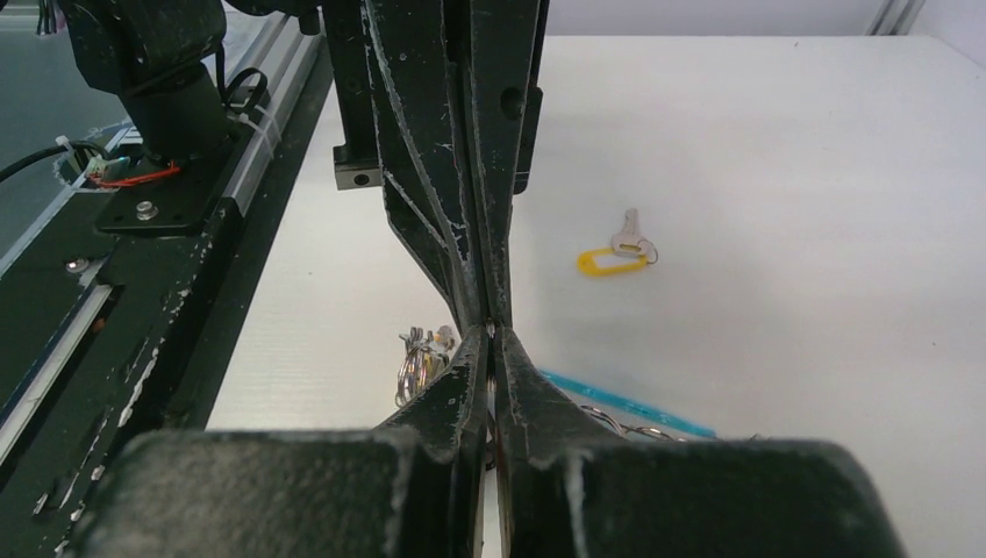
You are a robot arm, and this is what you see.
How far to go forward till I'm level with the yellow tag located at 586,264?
13.6 centimetres
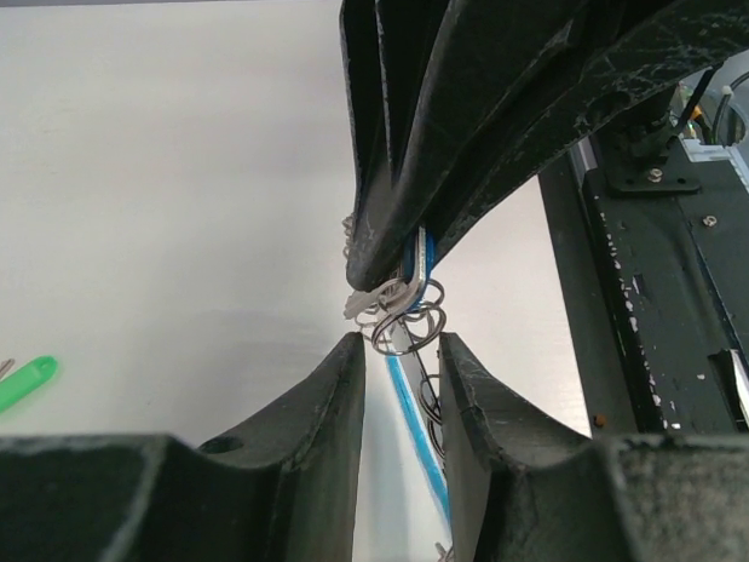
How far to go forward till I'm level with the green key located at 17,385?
7.2 centimetres
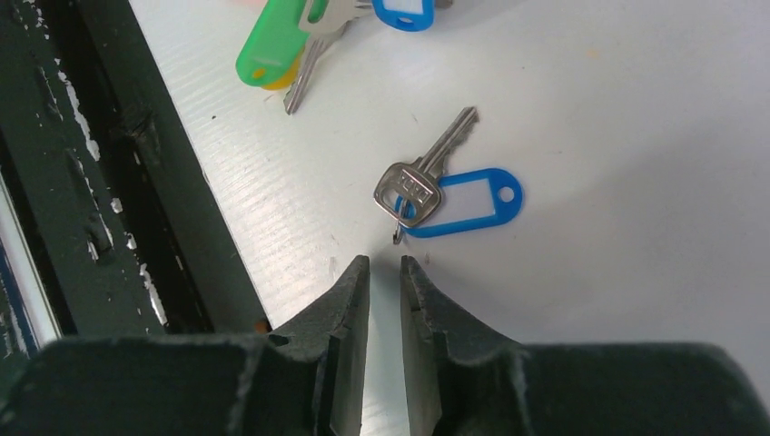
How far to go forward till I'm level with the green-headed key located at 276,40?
5.6 centimetres
